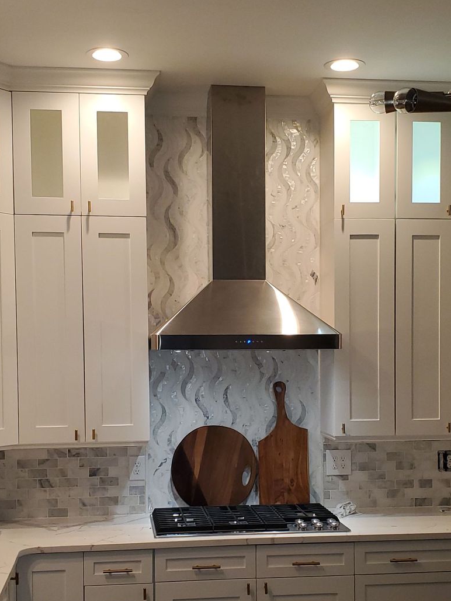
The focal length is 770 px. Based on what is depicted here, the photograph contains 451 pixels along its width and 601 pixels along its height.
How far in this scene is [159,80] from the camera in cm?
368

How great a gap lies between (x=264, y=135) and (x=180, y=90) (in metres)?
0.47

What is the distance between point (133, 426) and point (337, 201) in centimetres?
139

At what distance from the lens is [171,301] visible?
3772 millimetres

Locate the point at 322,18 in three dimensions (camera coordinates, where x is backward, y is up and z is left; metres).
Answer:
(-3.00, 1.03, -0.36)

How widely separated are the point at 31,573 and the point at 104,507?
24.9 inches

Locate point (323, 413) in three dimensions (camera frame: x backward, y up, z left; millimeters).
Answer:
(-3781, -556, -484)

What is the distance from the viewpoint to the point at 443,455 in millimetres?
3924

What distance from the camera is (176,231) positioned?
382 centimetres

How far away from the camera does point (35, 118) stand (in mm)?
3510

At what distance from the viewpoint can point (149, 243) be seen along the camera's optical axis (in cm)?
379

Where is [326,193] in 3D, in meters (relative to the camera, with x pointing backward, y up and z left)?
(-3.82, 0.51, -0.49)

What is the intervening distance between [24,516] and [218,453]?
99 cm

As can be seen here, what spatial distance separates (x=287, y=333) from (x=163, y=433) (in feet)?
2.83

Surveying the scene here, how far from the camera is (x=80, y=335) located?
3435 mm

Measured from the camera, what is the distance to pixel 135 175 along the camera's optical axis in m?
3.52

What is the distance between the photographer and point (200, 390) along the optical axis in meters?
3.79

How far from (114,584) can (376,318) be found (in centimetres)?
168

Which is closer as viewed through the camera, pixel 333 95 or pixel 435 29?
pixel 435 29
